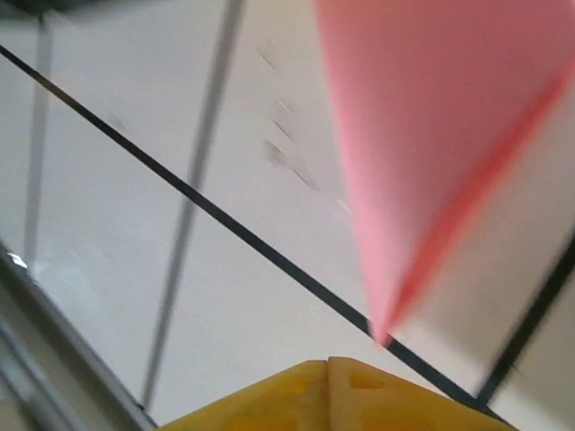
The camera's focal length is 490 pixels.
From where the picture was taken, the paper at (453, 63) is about 9.5cm away.
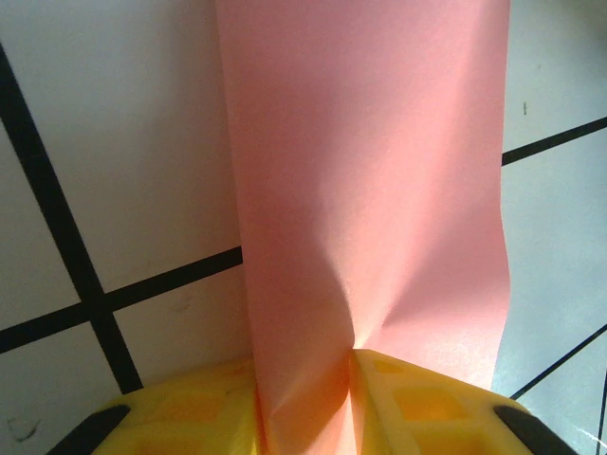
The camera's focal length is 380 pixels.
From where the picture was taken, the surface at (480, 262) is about 11.7cm away.
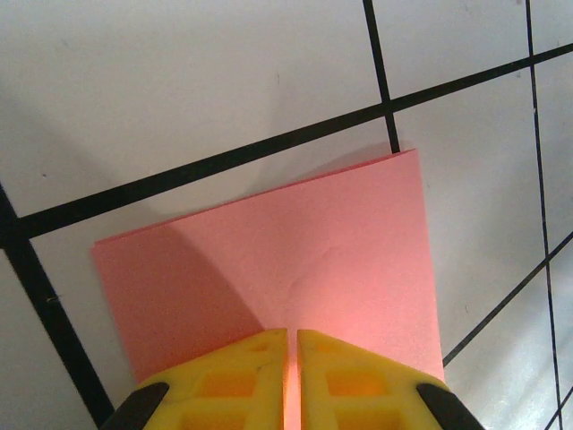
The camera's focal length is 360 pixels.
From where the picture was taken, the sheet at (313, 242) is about 9.8cm away.
